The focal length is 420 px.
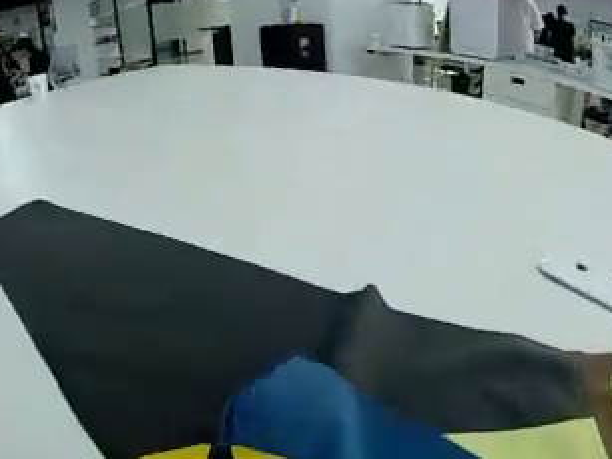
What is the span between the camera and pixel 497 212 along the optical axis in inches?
13.19

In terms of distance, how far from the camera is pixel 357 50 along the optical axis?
8.527ft

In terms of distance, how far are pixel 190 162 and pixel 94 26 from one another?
5704 millimetres

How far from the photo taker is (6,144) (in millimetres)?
586

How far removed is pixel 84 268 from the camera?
0.25m

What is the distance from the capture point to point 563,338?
0.20 meters

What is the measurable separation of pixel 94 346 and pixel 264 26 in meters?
2.64

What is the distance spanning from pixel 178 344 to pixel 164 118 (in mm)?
533

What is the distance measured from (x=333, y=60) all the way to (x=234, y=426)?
8.577ft

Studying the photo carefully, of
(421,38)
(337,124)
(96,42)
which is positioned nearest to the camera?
(337,124)

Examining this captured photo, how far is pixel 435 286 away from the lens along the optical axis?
241mm

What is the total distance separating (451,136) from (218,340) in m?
0.46

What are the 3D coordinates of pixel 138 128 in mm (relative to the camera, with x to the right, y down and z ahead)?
(-247, -156, 585)

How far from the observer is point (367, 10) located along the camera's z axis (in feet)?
8.41

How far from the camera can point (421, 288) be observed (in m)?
0.24

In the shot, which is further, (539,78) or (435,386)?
(539,78)

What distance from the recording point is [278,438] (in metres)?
0.14

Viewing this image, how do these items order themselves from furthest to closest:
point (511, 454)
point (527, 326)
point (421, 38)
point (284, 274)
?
point (421, 38) > point (284, 274) > point (527, 326) > point (511, 454)

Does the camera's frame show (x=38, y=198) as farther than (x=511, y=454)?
Yes

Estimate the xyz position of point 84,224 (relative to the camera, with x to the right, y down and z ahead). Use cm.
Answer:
(-17.8, -0.5, 30.6)

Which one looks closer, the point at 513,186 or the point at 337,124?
the point at 513,186

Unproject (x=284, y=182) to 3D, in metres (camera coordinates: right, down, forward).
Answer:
(-0.019, -0.042, 0.379)

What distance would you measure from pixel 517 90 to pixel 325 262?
6.718 feet
